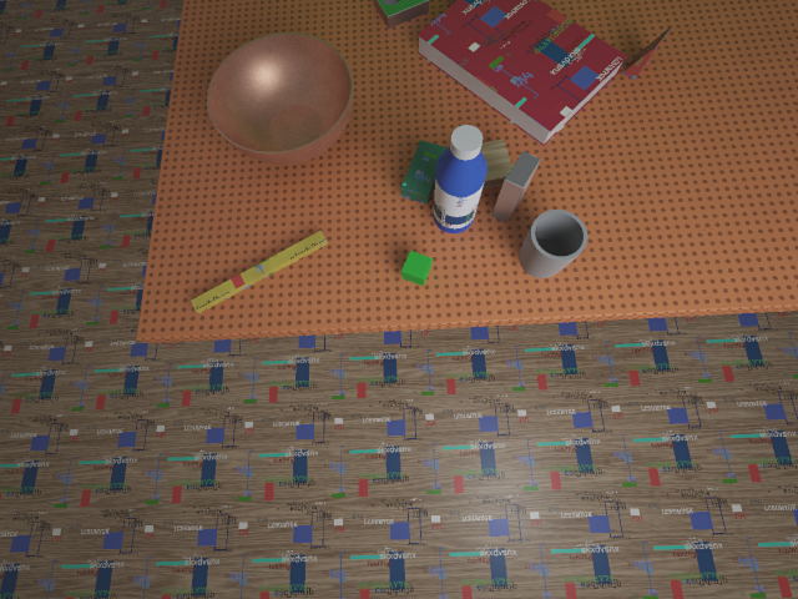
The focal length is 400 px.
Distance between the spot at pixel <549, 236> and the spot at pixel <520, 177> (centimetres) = 9.4
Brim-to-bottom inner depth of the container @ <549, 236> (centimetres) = 6.3
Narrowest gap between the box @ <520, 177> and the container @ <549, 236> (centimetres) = 3.1
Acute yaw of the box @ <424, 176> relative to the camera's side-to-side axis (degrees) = 70
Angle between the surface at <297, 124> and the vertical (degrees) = 90
